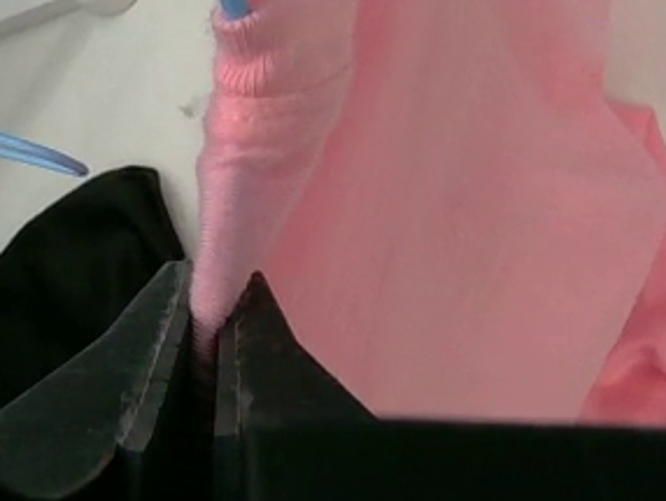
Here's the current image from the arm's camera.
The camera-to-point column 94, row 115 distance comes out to 60.0 centimetres.
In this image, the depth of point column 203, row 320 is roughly 12.1 centimetres.
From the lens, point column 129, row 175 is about 55.3 centimetres away.
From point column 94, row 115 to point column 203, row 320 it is 51.0 centimetres.
